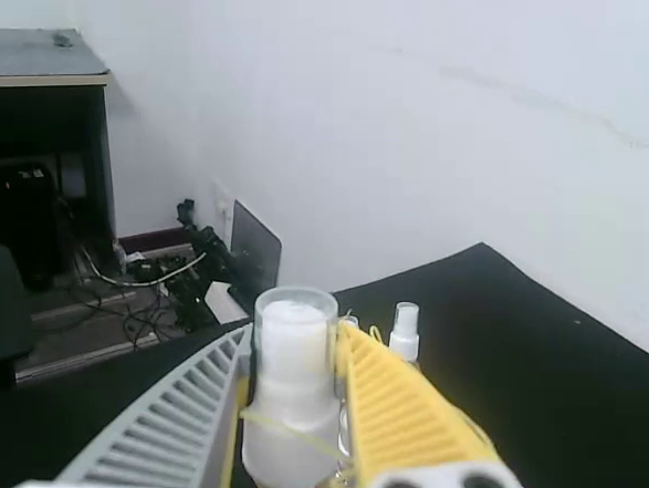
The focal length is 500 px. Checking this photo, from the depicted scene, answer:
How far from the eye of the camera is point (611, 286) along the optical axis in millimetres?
660

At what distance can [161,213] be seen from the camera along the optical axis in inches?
80.25

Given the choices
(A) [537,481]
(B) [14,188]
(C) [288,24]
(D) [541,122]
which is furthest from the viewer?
(B) [14,188]

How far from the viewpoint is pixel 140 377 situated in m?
0.50

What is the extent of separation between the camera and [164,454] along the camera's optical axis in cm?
8.3

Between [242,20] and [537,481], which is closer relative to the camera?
[537,481]

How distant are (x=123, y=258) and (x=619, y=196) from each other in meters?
1.57

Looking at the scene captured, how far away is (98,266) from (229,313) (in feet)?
1.85

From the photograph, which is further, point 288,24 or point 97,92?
point 97,92

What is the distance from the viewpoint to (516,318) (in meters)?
0.68

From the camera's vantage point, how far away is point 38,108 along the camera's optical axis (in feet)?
5.65

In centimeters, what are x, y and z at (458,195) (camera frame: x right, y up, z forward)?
(22.5, 8.2, 84.9)

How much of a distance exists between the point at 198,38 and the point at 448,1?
1.12m

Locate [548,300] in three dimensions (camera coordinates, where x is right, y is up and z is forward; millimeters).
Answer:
(321, -81, 726)

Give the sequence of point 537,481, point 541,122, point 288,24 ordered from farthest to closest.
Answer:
point 288,24 > point 541,122 > point 537,481

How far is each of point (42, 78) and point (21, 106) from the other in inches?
9.61

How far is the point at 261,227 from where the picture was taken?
4.911ft

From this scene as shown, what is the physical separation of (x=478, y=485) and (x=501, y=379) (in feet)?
1.77

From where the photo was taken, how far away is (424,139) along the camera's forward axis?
89.0 centimetres

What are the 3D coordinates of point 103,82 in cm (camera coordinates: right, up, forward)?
(-71.4, 52.1, 162.3)

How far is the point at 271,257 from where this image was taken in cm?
146.2

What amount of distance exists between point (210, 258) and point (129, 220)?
0.51 metres

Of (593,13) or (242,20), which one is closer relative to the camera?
(593,13)
